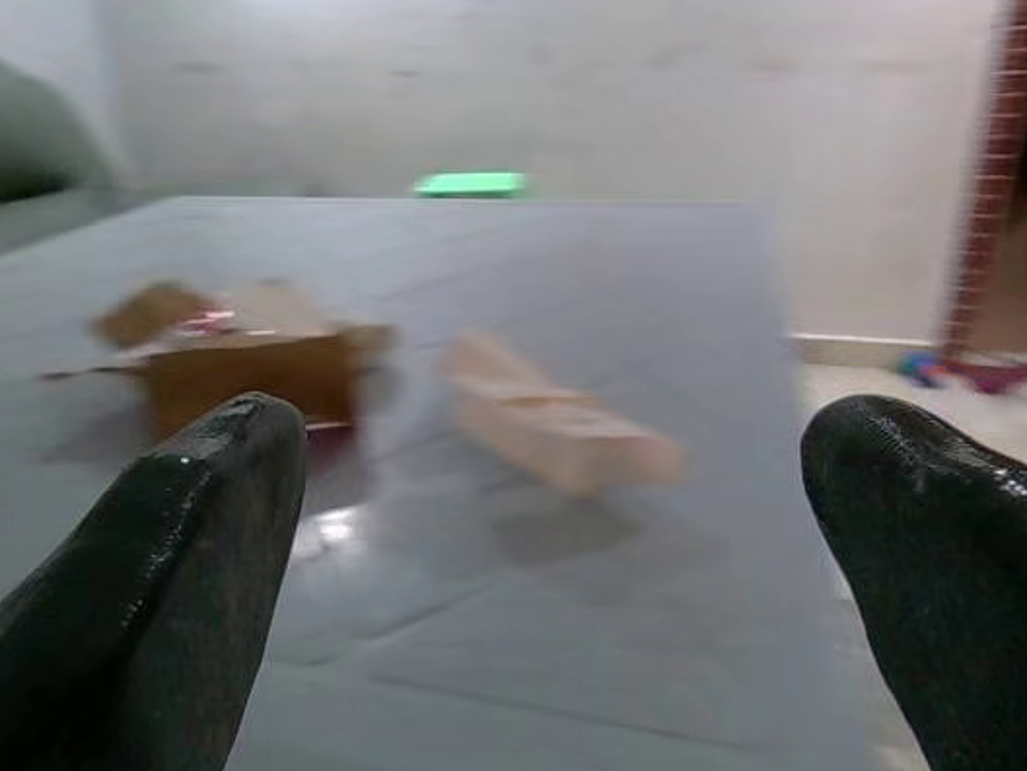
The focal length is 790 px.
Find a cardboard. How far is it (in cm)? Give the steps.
Pixel: (555, 431)
Endpoints: (442, 365), (648, 484)
Apparent size = sqrt((648 - 442)^2 + (484 - 365)^2) = 238 px
Real size ≈ 10.5 cm
Depth = focal length * real size / apparent size = 790 * 10.5 / 238 = 34.9 cm
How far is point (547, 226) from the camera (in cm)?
85.2
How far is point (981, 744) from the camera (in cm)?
7.0
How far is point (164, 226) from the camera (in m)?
0.91
